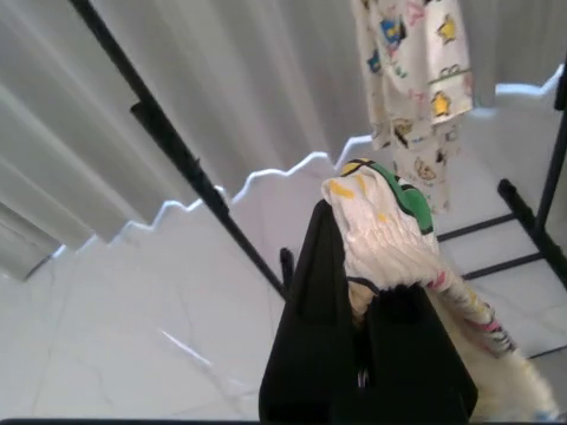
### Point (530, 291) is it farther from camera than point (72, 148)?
No.

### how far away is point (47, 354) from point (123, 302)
Roughly 0.29 metres.

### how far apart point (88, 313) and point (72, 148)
roughly 0.57 metres

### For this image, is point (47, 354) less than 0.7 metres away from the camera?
No.

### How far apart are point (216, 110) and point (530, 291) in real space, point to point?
About 1.06 metres, straight-line.

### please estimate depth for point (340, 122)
Roughly 1.35 metres.

